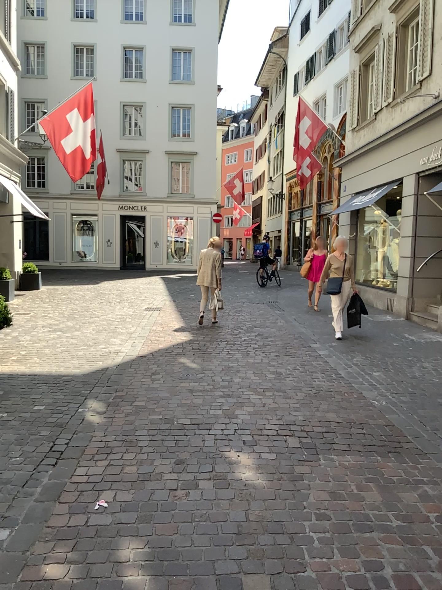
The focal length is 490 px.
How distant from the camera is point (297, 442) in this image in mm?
3764

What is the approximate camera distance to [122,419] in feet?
13.7

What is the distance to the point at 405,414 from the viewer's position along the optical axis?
4430 mm

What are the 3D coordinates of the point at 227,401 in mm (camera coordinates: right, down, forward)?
(57, 1021, 4656)

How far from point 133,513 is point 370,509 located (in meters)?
1.37

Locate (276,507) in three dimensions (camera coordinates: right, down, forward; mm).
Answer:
(315, 1240, 2852)

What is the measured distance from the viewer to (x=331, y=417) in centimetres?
432

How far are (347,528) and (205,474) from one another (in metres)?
0.97

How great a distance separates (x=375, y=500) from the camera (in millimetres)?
2959

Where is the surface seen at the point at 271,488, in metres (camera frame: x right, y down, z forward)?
(0.31, 1.22, 3.06)

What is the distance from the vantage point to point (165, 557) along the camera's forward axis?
2391mm

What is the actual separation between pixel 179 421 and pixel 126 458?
2.44ft

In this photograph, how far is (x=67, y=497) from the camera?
295 centimetres

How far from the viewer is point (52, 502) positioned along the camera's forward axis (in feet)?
9.53

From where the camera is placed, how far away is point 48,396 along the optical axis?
4.73 m
